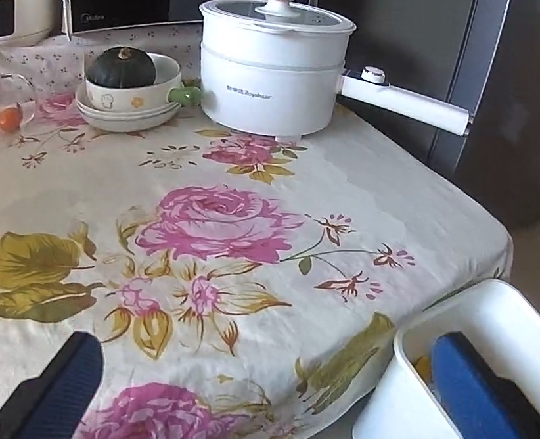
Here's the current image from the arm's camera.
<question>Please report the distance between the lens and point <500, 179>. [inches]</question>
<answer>~30.0 inches</answer>
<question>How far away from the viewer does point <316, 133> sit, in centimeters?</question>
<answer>~62.4 centimeters</answer>
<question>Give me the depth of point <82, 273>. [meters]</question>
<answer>~0.353 meters</answer>
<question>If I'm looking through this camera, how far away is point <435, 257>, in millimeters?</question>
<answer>~425 millimeters</answer>
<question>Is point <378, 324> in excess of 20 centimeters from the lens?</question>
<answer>yes</answer>
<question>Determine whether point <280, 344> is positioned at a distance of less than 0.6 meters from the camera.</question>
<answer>yes</answer>
